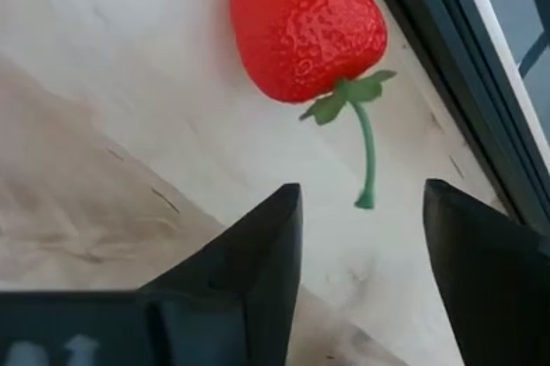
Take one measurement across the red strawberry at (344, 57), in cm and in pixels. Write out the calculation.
Real size ≈ 3.2 cm
Edge pixels: (291, 102), (385, 24)
Size in the image = sqrt((385 - 291)^2 + (102 - 24)^2) = 122 px
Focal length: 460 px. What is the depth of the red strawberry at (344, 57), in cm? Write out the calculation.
Depth = focal length * real size / size in the image = 460 * 3.2 / 122 = 12.1 cm
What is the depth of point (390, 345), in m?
0.218
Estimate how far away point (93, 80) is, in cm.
11.6
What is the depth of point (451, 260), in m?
0.089
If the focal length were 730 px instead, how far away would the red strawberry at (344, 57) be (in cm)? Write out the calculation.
Depth = focal length * real size / size in the image = 730 * 3.2 / 122 = 19.1 cm
